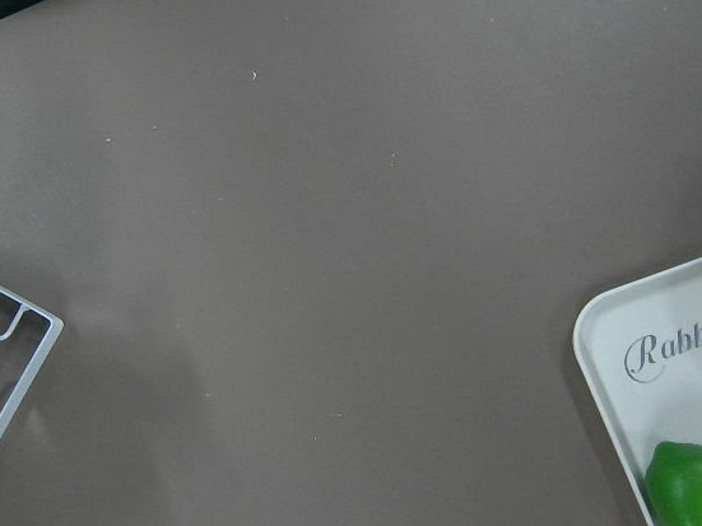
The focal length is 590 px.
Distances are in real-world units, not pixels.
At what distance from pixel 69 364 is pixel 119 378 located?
0.125ft

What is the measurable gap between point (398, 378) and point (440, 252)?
0.091 m

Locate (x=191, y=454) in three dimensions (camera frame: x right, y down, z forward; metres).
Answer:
(-0.107, 0.128, 0.398)

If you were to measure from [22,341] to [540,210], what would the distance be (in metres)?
0.377

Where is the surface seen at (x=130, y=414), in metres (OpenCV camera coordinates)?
(-0.151, 0.104, 0.405)

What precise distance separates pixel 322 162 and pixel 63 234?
198 mm

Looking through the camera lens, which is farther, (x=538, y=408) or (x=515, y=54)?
(x=515, y=54)

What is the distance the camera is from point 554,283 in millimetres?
404

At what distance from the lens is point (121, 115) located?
44.4 centimetres

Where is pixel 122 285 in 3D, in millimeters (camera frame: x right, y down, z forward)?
(-163, 16, 421)

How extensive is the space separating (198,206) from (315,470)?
20.1cm

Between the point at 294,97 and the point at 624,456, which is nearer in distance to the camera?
the point at 624,456

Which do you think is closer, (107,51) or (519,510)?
(519,510)

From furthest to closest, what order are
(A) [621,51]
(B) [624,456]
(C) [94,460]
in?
(A) [621,51]
(C) [94,460]
(B) [624,456]

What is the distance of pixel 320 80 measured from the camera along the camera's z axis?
44.0 cm

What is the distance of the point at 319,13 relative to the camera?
17.69 inches

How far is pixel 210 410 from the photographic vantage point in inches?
15.84

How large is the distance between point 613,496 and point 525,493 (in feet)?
0.179

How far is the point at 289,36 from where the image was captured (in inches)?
17.61

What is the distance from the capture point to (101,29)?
0.458 m

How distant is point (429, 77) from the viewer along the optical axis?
43.5 centimetres

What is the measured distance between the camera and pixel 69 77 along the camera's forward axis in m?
0.453

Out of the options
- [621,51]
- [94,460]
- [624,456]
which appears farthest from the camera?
[621,51]
